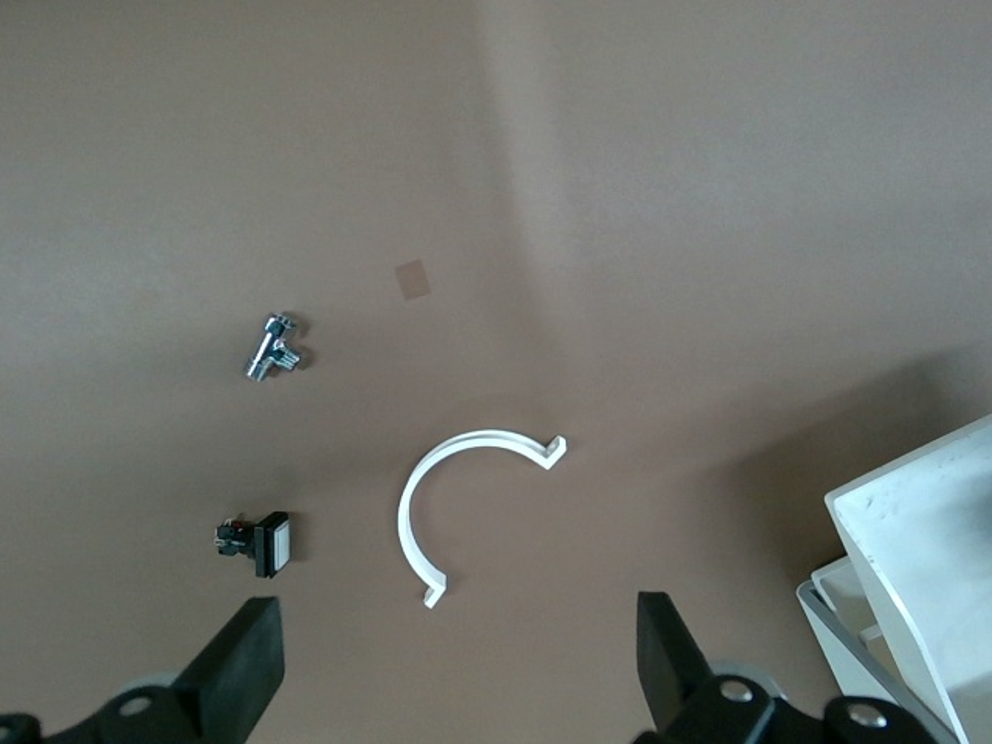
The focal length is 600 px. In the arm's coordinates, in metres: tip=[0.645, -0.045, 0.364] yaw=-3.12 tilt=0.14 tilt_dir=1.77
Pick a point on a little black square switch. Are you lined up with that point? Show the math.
Little black square switch: at (259, 540)
Going straight down, the gripper lands at: (477, 355)
Offset right in the picture: about -0.198 m
Offset up in the picture: about -0.156 m
Picture right, in the arm's axes = (cos(yaw), sin(yaw)) = (cos(-3.12), sin(-3.12)) = (-1.000, -0.022)
Picture up, in the arm's axes = (-sin(yaw), cos(yaw)) = (0.022, -1.000)
Move = offset right * picture right + offset up * picture up = -0.198 * (-1.000, -0.022) + (-0.156) * (0.022, -1.000) = (0.195, 0.160) m
Goal = tip + move = (0.645, -0.045) + (0.195, 0.160) = (0.840, 0.115) m
Distance to move = sqrt(0.195^2 + 0.160^2) = 0.252 m
Lined up (within 0.02 m)? 0.252 >= 0.02, so no
